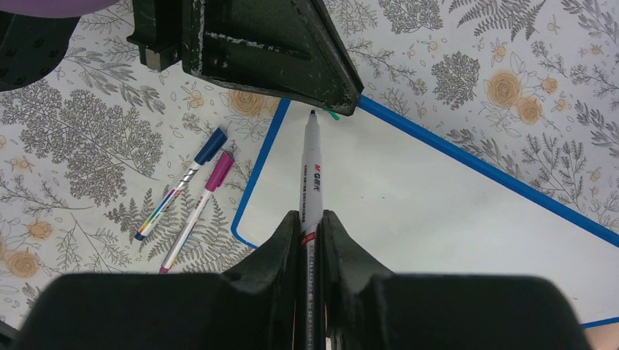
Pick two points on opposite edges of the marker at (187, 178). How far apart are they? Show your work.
True span ≈ 14.0 cm
Edges: (139, 240), (223, 132)
Span in pixels = √((223 - 139)² + (240 - 132)²) = 137 px
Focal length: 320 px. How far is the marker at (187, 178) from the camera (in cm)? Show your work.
Depth = focal length × true span / span in pixels = 320 × 14.0 / 137 = 32.7 cm
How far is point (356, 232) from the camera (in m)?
0.260
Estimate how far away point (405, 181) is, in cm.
20.9
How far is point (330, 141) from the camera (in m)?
0.196
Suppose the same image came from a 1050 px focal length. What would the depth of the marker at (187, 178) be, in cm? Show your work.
Depth = focal length × true span / span in pixels = 1050 × 14.0 / 137 = 107.3 cm
